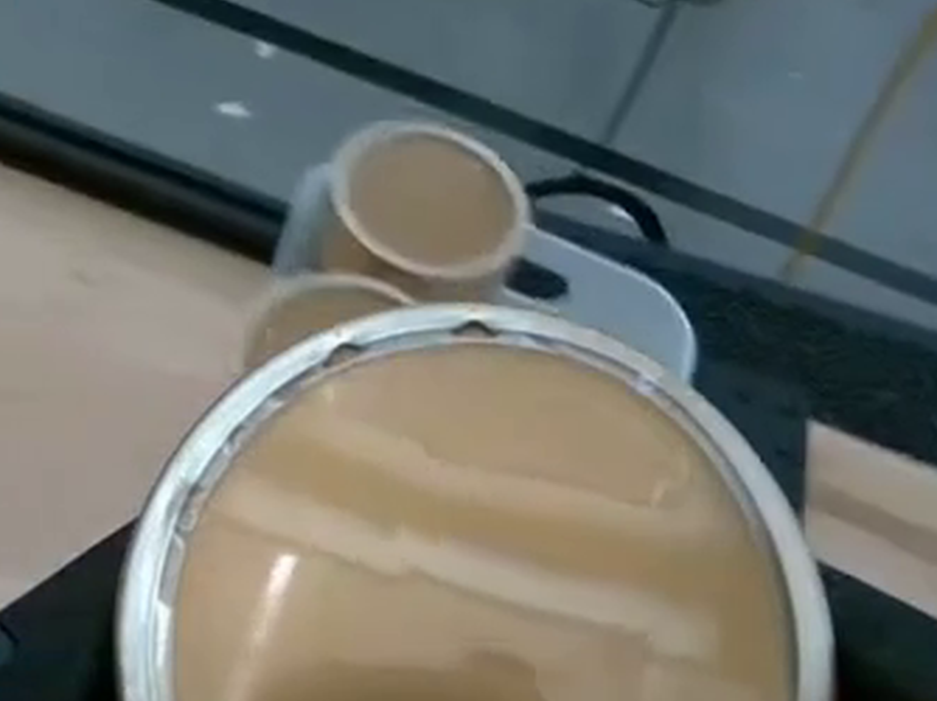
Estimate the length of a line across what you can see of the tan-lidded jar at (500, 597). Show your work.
Actual size ≈ 5.5 cm
Endpoints: (122, 597), (823, 597)
Size in pixels = 823 − 122 = 701 px
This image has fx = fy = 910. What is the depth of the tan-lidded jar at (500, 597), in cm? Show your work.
Distance from the camera = focal length × actual size / size in pixels = 910 × 5.5 / 701 = 7.1 cm
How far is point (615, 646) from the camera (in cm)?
7.0
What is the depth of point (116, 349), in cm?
34.6
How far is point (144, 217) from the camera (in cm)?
38.2
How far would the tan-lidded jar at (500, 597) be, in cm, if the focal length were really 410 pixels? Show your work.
Distance from the camera = focal length × actual size / size in pixels = 410 × 5.5 / 701 = 3.2 cm
